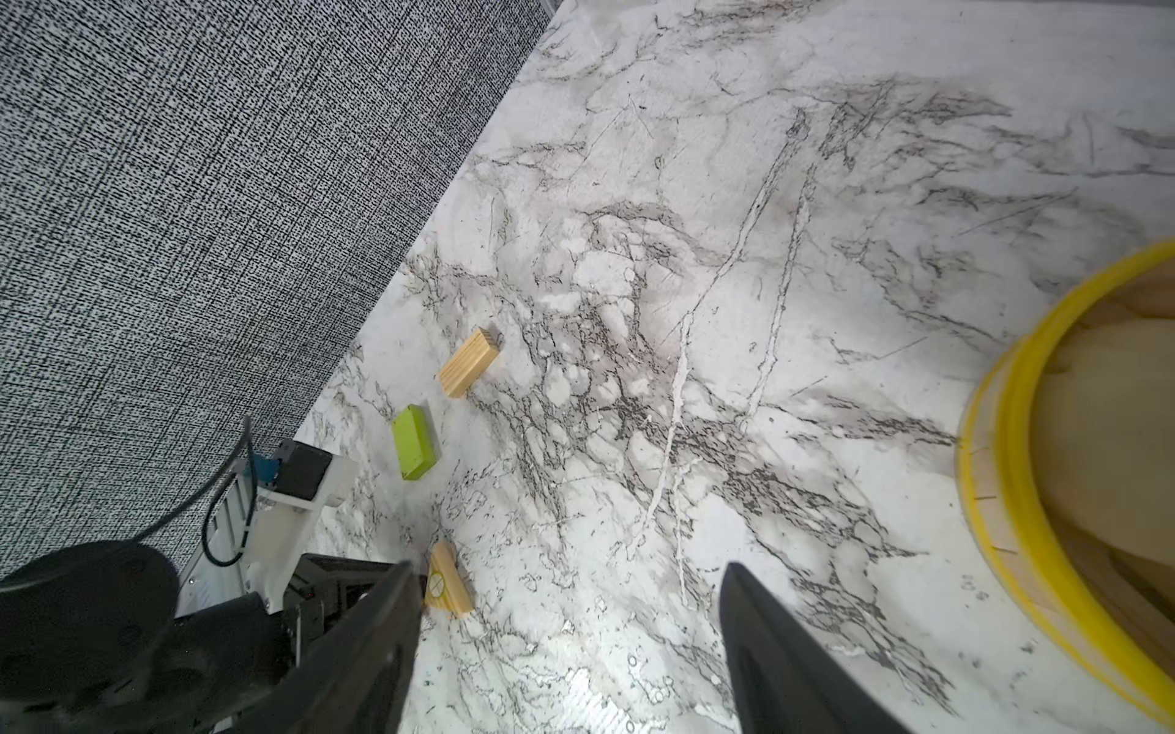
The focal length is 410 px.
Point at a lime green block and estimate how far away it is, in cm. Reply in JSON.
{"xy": [410, 426], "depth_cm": 38.5}
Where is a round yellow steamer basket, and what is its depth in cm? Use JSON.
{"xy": [1034, 569], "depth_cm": 13.5}
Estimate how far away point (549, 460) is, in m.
0.313
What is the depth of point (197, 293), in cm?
44.6
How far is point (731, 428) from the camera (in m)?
0.251
